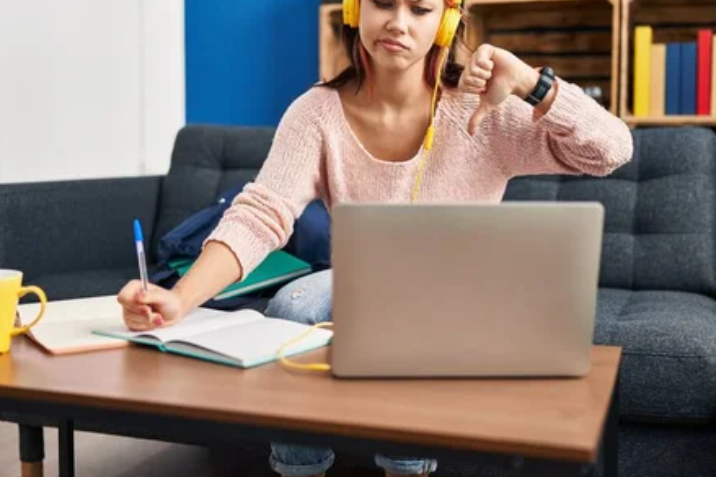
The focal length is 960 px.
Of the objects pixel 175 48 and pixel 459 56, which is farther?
pixel 175 48

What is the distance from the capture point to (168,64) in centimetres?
404

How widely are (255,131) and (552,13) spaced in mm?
1599

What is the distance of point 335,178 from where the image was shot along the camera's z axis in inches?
53.2

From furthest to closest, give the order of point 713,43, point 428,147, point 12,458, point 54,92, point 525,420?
point 54,92 > point 713,43 > point 12,458 > point 428,147 > point 525,420

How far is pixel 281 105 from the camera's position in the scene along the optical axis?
156 inches

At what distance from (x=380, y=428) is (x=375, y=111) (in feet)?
2.28

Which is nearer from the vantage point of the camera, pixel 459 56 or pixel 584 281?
pixel 584 281

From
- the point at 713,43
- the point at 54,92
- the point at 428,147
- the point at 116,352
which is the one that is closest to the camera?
the point at 116,352

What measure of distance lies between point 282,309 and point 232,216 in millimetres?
166

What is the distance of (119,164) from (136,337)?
10.2 ft

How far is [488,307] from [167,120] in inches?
135

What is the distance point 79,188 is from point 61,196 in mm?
70

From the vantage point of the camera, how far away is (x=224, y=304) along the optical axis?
6.10 ft

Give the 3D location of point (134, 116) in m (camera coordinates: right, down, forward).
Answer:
(-0.94, -0.51, 3.99)

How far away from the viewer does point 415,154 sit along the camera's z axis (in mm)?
1343

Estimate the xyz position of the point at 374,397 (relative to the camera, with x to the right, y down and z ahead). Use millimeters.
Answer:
(14, 137, 825)

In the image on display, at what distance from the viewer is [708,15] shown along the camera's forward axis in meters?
3.36

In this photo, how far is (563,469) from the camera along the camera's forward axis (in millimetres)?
709

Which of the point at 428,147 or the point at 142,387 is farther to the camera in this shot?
the point at 428,147

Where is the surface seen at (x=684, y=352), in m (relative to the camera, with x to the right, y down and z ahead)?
(0.52, 0.18, 1.53)

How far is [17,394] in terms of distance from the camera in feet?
2.81

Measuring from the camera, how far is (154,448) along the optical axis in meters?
2.18
